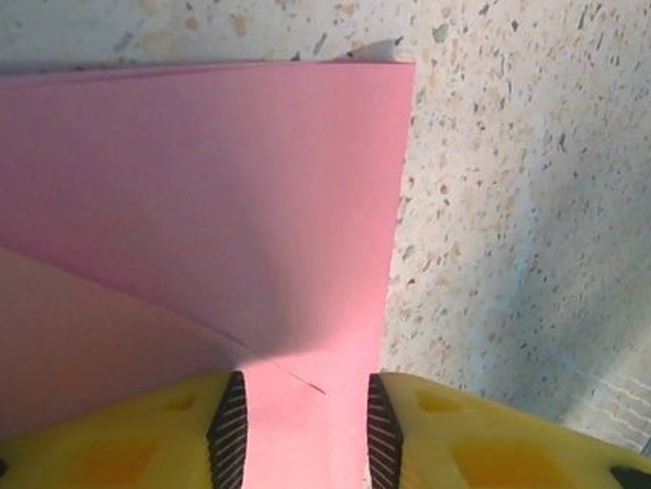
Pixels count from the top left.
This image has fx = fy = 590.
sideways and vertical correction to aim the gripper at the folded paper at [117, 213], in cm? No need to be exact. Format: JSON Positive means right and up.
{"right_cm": -2, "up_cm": 4}
